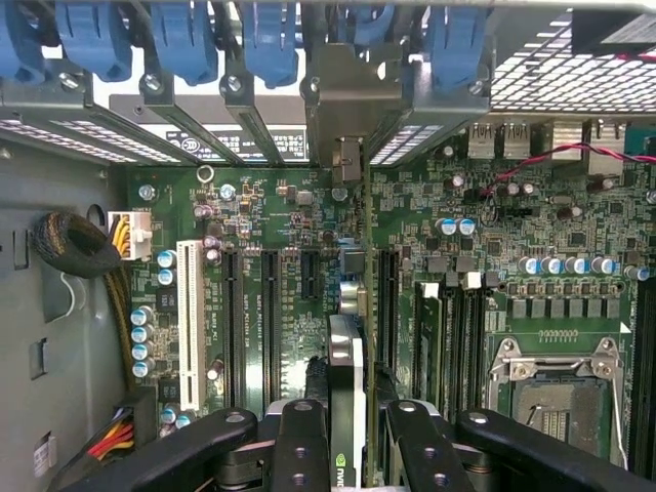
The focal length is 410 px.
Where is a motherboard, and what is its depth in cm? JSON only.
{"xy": [506, 289], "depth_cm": 21.8}
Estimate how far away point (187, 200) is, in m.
0.210
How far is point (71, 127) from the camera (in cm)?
12.3
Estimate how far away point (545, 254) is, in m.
0.217
